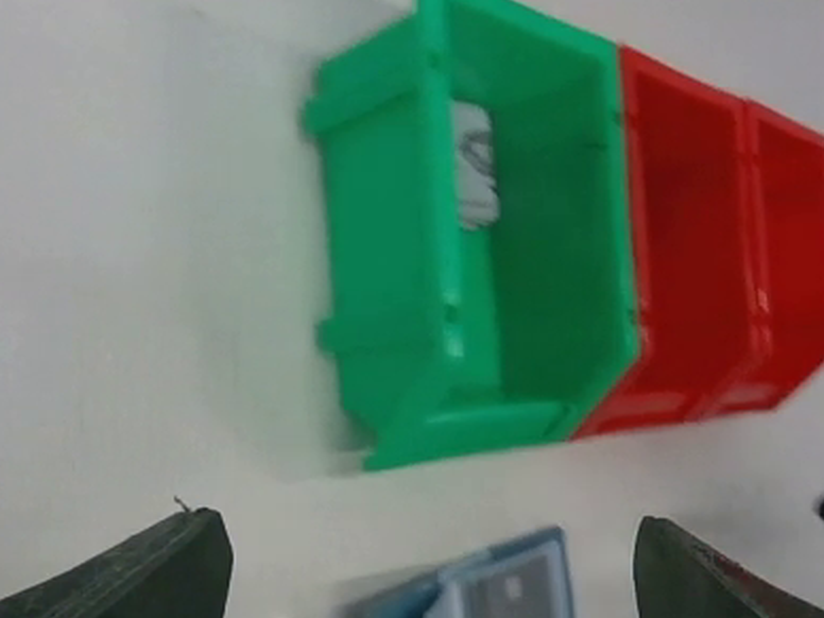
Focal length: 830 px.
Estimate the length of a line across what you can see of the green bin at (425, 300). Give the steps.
Actual span ≈ 13.1 cm
Opposite edges: (328, 221), (627, 201)
Span in pixels = sqrt((627 - 328)^2 + (221 - 201)^2) = 300 px
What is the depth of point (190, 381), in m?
0.305
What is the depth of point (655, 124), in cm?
43.0
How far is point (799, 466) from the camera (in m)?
0.670
